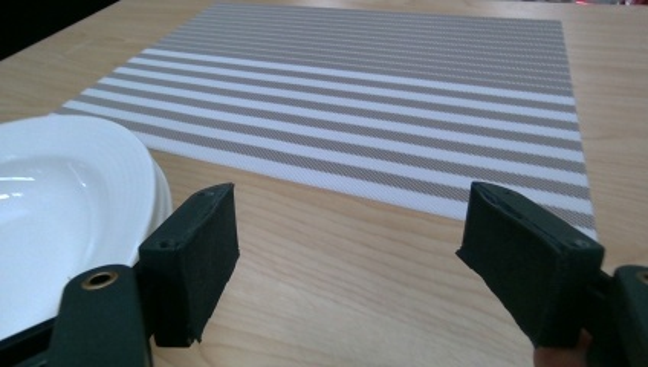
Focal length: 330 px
Question: How far is the plates seen at (69, 190) from where the picture was taken?
Answer: around 20.2 cm

Question: Report the depth value at the placemat seen at (367, 98).
Answer: around 29.1 cm

Question: Find the distance between the spot at (20, 149) and the camera.
Answer: around 20.8 cm

Question: how far away is the spot at (164, 268) from the camera in this shot
Answer: around 6.4 cm

Question: From where this photo was taken, how far away is the spot at (208, 220)?
Answer: around 7.6 cm

Question: More than 10 cm between the camera and the spot at (86, 225)?
Answer: yes

Question: From where this photo was taken, how far away is the spot at (323, 101)?
Answer: around 29.3 cm

